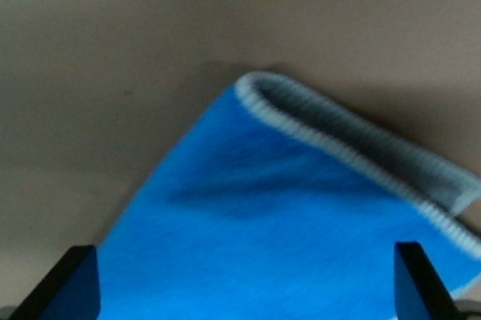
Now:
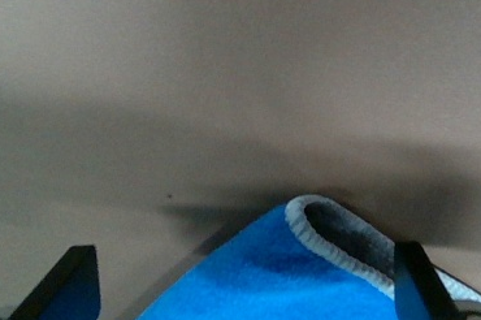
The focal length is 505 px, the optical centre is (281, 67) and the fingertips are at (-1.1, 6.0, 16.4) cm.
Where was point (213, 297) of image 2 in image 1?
[184, 184]
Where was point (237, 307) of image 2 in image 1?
[208, 192]
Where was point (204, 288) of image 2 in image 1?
[174, 176]
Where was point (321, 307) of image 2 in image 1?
[291, 185]
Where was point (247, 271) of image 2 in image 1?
[212, 152]
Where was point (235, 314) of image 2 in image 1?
[208, 199]
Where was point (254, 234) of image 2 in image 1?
[212, 117]
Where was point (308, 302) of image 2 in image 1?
[277, 180]
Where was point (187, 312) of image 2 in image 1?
[162, 204]
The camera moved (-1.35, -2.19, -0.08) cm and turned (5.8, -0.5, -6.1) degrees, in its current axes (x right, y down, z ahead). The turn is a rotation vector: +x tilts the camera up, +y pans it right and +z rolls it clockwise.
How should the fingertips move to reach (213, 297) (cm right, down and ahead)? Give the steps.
Same point in image 1: (184, 184)
Lens distortion: small
Without the rotation = (184, 184) rotated by (-5.8, 0.5, 6.1) degrees = (171, 228)
Disparity in y = 228 - 297 = -69 px
Pixels from centre = 228 - 67 = 161 px
Depth = (focal length * move down - pixels from centre * move ahead) / disparity = (505 * (-2.19) - 161 * (-0.08)) / (-69) = (-1105.95 - (-12.88)) / (-69) = -1093.07 / (-69) = 15.8 cm
Right of the camera = (x - centre x) * depth / focal length = (213 - 281) * 15.8 / 505 = -2.1 cm
Down from the camera = (y - centre y) * depth / focal length = (297 - 67) * 15.8 / 505 = 7.2 cm
From the fingertips = (right, down, depth) - fingertips = (-2.1, 7.2, 15.8) - (-1.1, 6.0, 16.4) = (-1.0, 1.2, -0.6) cm
Between the fingers? maybe
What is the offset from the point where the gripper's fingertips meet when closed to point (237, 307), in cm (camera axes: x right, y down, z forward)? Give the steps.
Same point in image 1: (208, 192)
Lens distortion: small
Without the rotation = (208, 192) rotated by (-5.8, 0.5, 6.1) degrees = (194, 239)
Disparity in y = 239 - 307 = -68 px
Pixels from centre = 239 - 67 = 172 px
Depth = (focal length * move down - pixels from centre * move ahead) / disparity = (505 * (-2.19) - 172 * (-0.08)) / (-68) = (-1105.95 - (-13.76)) / (-68) = -1092.19 / (-68) = 16.1 cm
Right of the camera = (x - centre x) * depth / focal length = (237 - 281) * 16.1 / 505 = -1.4 cm
Down from the camera = (y - centre y) * depth / focal length = (307 - 67) * 16.1 / 505 = 7.7 cm
From the fingertips = (right, down, depth) - fingertips = (-1.4, 7.7, 16.1) - (-1.1, 6.0, 16.4) = (-0.3, 1.7, -0.3) cm
Between the fingers? maybe
